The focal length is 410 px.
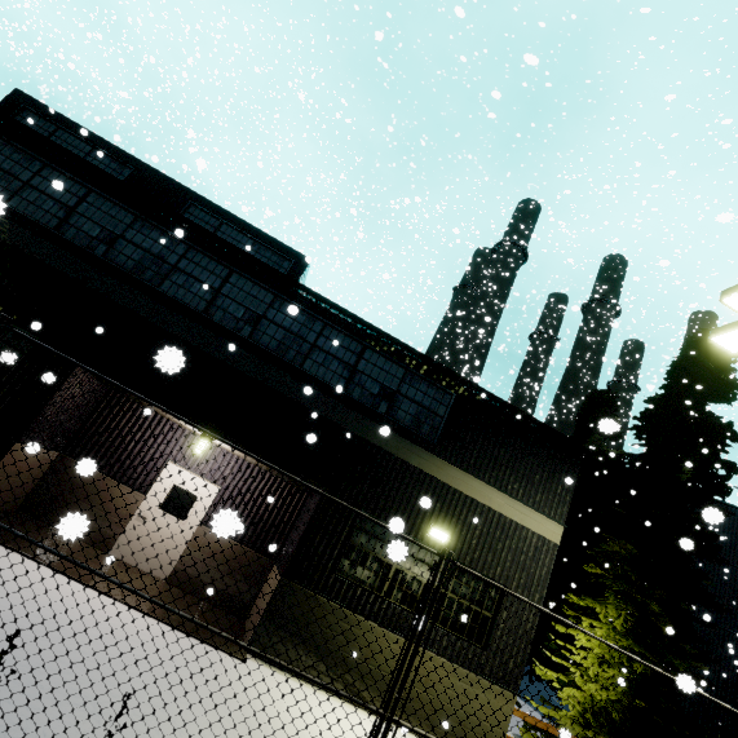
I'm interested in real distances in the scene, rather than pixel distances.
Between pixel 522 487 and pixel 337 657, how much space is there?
5.93m

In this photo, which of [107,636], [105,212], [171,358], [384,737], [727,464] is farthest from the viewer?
[727,464]

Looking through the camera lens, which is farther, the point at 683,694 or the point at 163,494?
the point at 683,694

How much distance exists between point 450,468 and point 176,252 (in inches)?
342

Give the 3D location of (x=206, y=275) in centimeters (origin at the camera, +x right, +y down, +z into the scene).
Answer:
(-408, -231, 1022)

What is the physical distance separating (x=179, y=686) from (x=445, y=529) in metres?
6.23

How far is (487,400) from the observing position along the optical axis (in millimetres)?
11180

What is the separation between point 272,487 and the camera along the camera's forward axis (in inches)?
431

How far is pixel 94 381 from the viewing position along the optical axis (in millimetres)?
9745

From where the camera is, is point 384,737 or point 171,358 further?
point 384,737

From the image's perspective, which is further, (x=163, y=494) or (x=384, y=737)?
(x=163, y=494)

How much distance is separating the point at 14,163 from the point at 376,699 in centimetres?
1470

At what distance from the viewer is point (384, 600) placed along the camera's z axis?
9029 millimetres

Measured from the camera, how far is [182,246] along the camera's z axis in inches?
405

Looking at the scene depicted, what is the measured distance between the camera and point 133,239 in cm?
999

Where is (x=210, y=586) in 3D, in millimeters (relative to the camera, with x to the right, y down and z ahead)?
(-3939, 5355, 9882)

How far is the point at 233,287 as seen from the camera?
1032 cm

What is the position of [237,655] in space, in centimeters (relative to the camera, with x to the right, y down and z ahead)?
(-252, 545, 759)

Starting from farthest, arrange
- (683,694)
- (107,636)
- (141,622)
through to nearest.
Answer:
1. (683,694)
2. (141,622)
3. (107,636)

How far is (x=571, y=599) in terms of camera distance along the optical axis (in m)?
13.2

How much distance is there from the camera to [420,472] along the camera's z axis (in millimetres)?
10107

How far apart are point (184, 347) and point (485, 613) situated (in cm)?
941

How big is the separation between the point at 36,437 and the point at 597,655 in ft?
51.8
